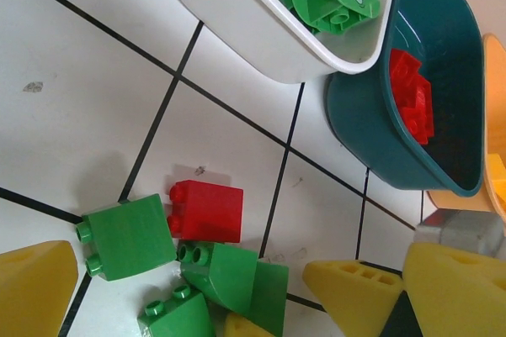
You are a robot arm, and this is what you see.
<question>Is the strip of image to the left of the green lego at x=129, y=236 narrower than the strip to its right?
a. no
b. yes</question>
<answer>b</answer>
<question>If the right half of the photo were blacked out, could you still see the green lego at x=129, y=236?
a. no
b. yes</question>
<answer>b</answer>
